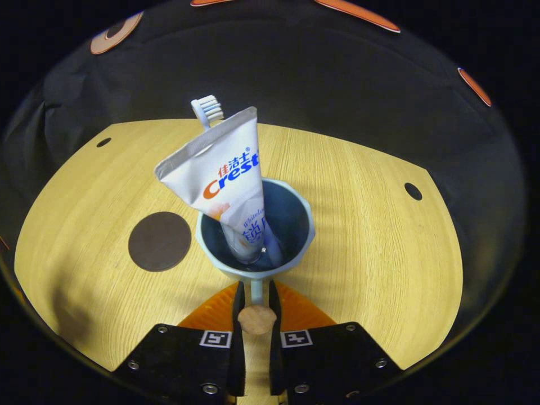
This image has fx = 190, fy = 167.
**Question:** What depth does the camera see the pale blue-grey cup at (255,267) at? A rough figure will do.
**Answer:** The camera is 0.17 metres from the pale blue-grey cup at (255,267).

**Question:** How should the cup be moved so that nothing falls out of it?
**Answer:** Slowly, keeping it upright

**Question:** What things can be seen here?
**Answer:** A blue cup holding a Crest toothpaste tube and a toothbrush, a dark round disc, a wooden table and the gripper's jaws.

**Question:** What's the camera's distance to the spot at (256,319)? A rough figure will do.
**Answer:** Depth: 0.08 metres.

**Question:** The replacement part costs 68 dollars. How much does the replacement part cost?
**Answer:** The replacement part costs 68 dollars.

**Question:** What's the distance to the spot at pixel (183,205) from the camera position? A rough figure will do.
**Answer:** Estimated at 0.23 metres.

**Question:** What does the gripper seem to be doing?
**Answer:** Gripping a cup by its handle

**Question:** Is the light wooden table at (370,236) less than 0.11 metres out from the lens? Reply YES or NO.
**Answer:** NO

